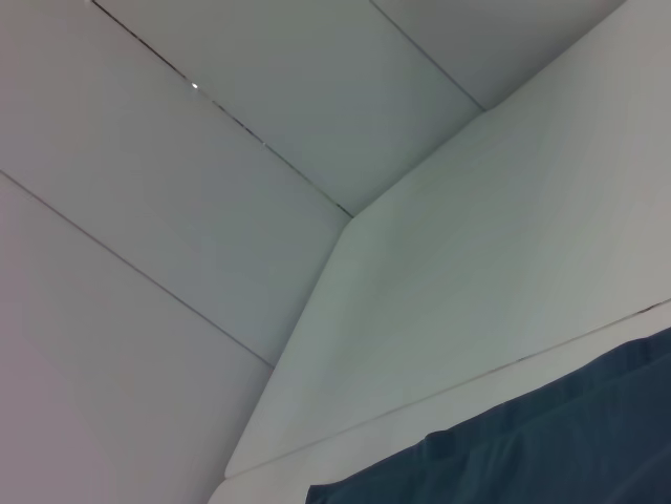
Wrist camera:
distance the surface at [375, 278] to the surface at [362, 307] ... 5.7 cm
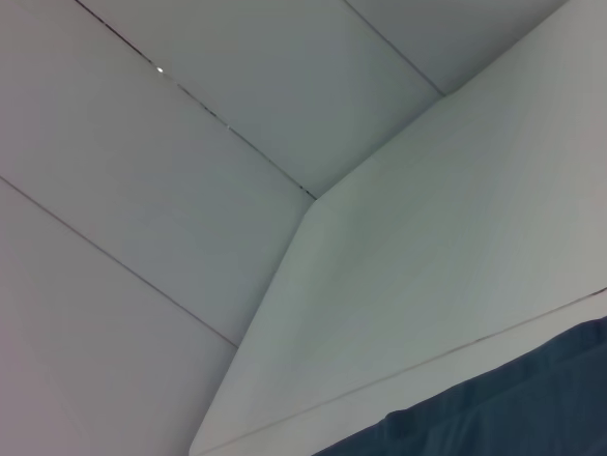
distance the surface at [115, 237] to the surface at [376, 70] ... 53.8 cm
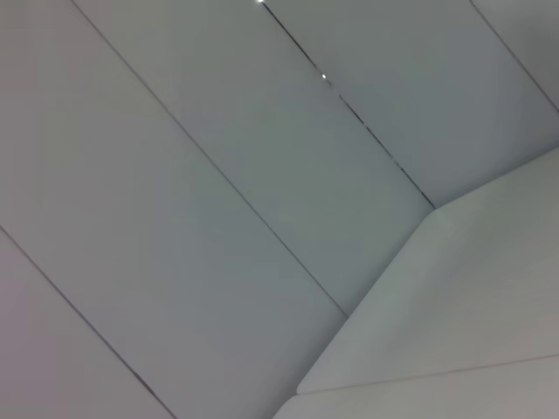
distance the surface at [411, 249] to the surface at [258, 195] ... 37.3 cm
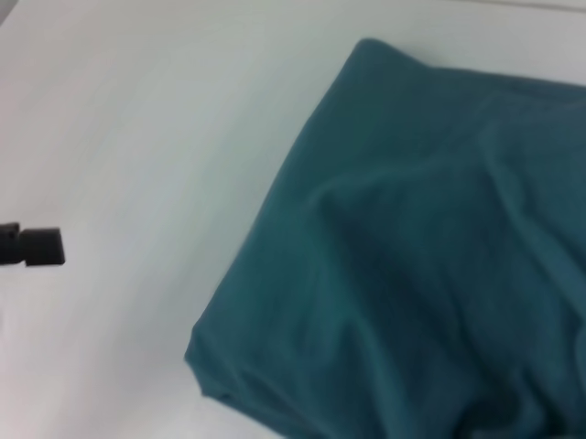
distance the surface at [135, 140] to the surface at [360, 33] ... 19.7 cm
